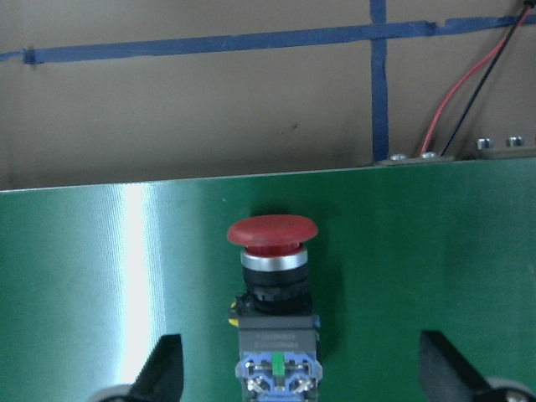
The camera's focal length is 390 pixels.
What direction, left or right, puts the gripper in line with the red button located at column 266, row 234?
left
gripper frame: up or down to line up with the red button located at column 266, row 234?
up
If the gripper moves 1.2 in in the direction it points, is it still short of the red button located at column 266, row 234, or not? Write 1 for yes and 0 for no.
0
